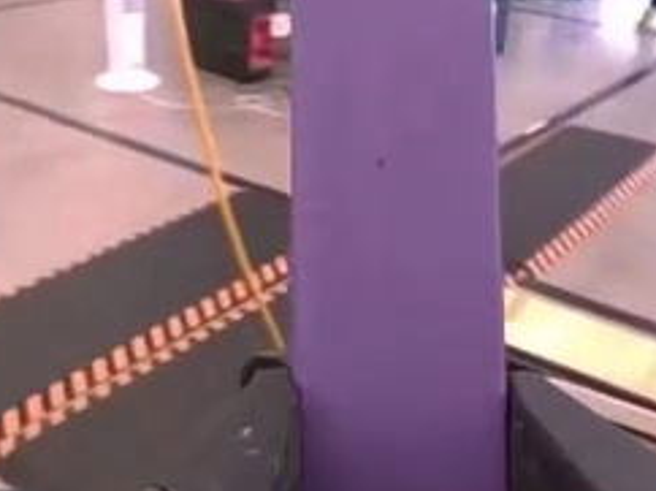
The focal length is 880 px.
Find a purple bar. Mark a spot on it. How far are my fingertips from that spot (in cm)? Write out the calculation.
Where the fingertips would meet: pixel (397, 430), depth ~ 11.0 cm
Purple bar: pixel (397, 242), depth ~ 10.3 cm
Forward = object depth - fingertip depth = 10.3 - 11.0 = -0.7 cm
Right of the fingertips ~ -0.1 cm
Down from the fingertips ~ -2.3 cm
Distance = sqrt(forward**2 + right**2 + down**2) = sqrt((-0.7)**2 + (-0.1)**2 + (-2.3)**2) = 2.4 cm
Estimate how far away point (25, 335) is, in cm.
214.7
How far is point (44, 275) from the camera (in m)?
2.42
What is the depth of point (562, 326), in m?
0.69
